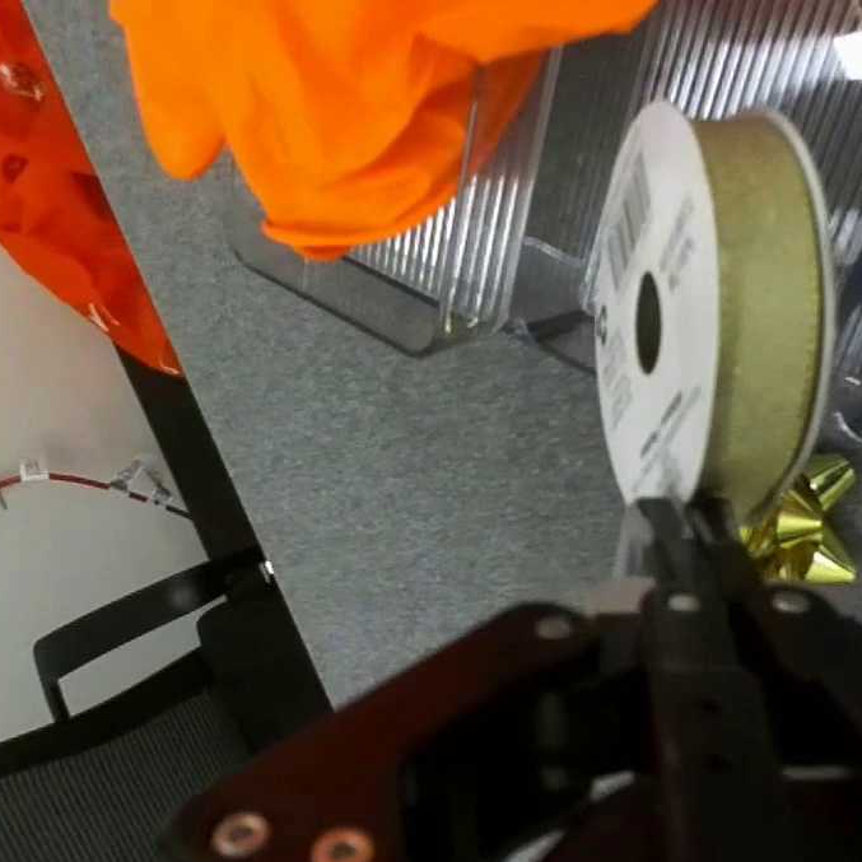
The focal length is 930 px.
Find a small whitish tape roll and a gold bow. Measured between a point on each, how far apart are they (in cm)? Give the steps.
Small whitish tape roll: pixel (713, 297), depth ≈ 14.9 cm
Gold bow: pixel (798, 549), depth ≈ 28.1 cm
Difference in the image plane ≈ 7.5 cm
Depth difference = 28.1 - 14.9 = 13.2 cm
Distance = √(difference in the image plane² + depth difference²) = √(7.5² + 13.2²) = 15.2 cm
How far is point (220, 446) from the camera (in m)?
0.476
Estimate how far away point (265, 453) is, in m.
0.456
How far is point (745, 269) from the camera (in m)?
0.147
